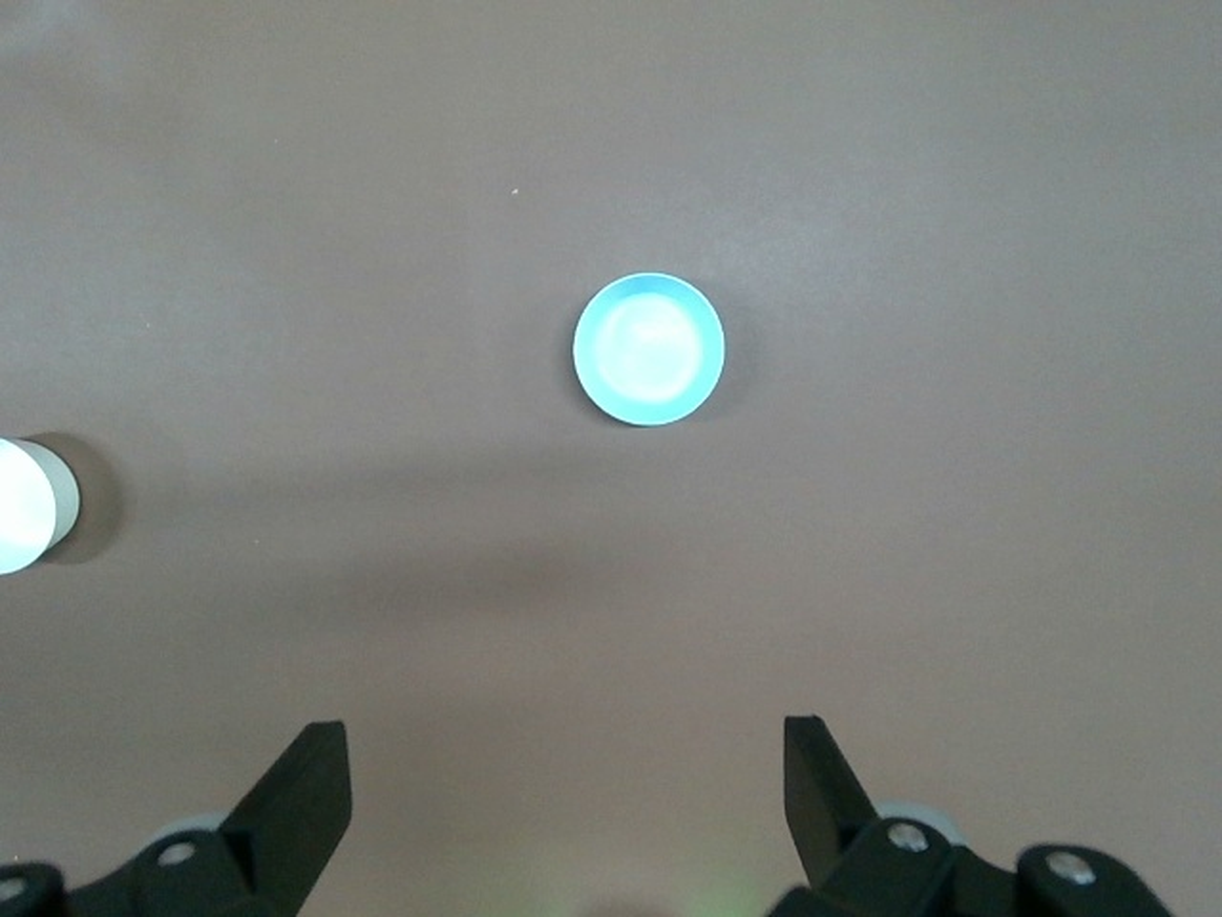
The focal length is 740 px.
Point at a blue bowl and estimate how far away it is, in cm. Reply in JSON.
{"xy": [650, 348], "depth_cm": 62.7}
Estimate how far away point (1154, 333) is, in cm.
62.1
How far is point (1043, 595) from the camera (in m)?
0.659
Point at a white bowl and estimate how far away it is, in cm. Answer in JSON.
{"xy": [23, 503], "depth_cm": 60.5}
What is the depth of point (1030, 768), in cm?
68.5
